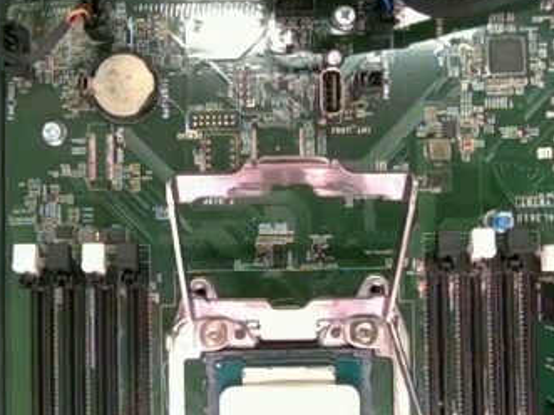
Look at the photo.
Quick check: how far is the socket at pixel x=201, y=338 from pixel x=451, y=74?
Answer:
4.5 in
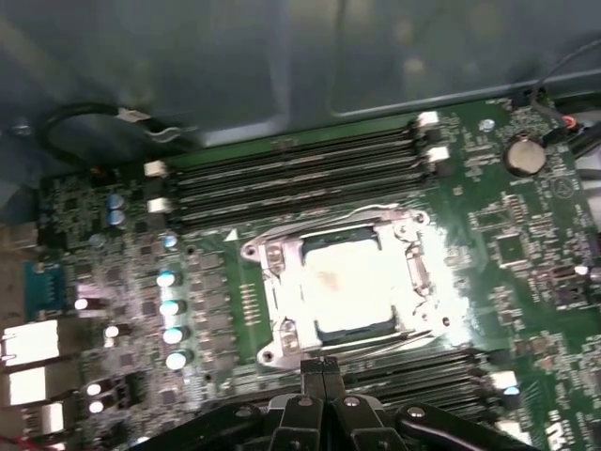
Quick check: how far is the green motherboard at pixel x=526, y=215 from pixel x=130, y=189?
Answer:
8.7 in
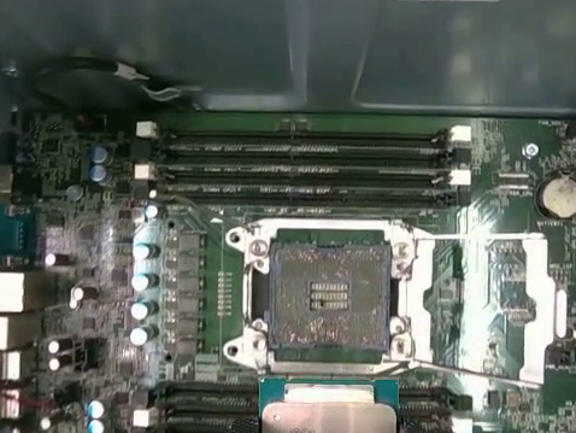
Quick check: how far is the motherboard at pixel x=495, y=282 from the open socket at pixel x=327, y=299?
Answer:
3.3 in
